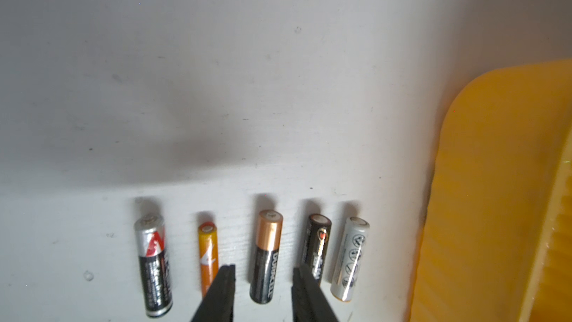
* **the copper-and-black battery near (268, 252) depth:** 5.1 inches
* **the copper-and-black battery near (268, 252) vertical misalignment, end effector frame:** down: 0.8 inches
